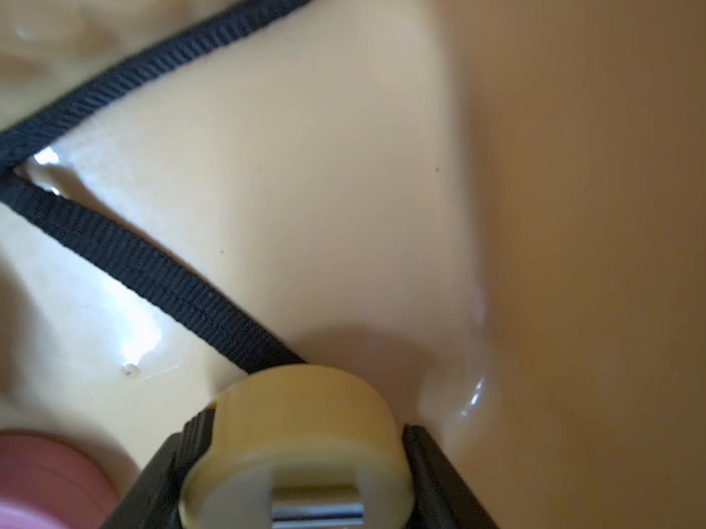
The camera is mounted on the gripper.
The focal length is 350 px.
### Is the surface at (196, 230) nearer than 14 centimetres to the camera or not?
yes

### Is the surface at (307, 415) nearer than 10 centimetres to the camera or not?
yes

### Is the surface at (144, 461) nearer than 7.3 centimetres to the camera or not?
no

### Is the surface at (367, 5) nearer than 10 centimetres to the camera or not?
yes

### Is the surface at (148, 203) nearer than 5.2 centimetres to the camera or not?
no

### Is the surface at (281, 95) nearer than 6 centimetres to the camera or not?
no

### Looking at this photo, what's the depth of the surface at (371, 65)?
Approximately 8.3 centimetres.

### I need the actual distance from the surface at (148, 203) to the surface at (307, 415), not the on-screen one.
They're about 6.1 centimetres apart.

